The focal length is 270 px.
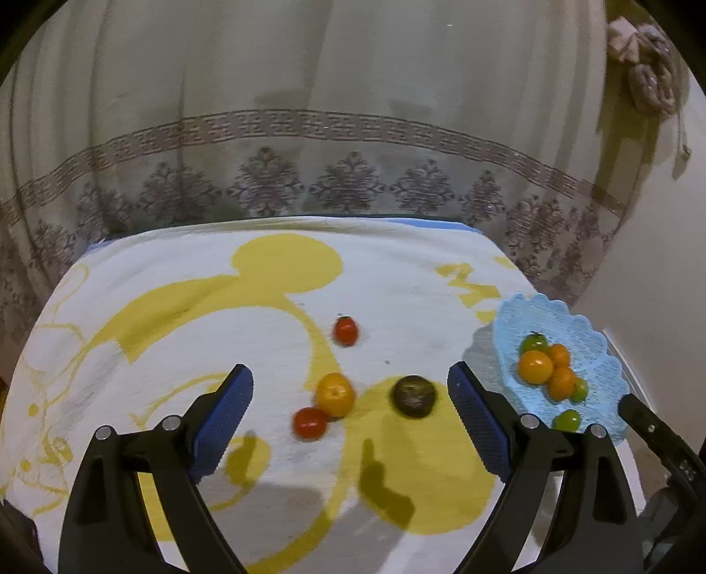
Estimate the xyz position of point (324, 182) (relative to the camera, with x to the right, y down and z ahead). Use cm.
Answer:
(-4.6, -19.5, 46.2)

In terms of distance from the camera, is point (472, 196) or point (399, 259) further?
point (472, 196)

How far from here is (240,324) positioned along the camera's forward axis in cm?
27.1

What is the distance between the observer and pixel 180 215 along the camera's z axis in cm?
43.0

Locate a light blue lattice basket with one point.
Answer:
(587,336)

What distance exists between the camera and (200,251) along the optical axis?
350mm

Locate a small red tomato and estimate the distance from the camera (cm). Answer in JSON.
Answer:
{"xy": [345, 331], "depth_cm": 26.5}

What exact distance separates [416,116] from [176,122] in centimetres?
41.7

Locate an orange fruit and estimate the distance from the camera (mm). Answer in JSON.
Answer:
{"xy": [336, 394], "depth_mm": 197}

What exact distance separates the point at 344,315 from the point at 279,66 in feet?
1.262

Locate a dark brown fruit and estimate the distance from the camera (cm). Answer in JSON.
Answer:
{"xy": [414, 396], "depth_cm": 21.6}

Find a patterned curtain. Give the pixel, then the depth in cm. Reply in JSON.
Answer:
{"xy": [344, 133], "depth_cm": 40.1}

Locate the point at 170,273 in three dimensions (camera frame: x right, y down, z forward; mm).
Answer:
(-239, -23, 304)

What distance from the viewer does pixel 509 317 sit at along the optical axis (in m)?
0.273

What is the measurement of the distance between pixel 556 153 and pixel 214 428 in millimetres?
657

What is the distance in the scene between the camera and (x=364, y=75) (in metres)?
0.335

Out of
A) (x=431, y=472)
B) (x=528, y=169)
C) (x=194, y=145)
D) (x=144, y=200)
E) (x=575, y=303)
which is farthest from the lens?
(x=575, y=303)

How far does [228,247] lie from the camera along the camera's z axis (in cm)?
36.9

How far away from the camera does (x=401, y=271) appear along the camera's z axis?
1.198 ft

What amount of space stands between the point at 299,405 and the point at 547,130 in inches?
24.27

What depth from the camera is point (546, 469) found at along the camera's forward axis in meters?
0.046

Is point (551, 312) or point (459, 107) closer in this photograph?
point (551, 312)
